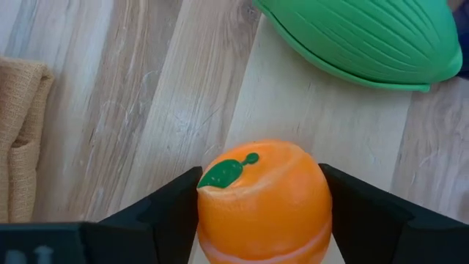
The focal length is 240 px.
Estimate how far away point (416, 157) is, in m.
0.122
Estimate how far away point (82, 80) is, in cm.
12.7
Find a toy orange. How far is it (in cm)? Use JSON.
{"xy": [266, 202], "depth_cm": 7.5}
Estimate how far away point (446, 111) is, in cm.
12.3
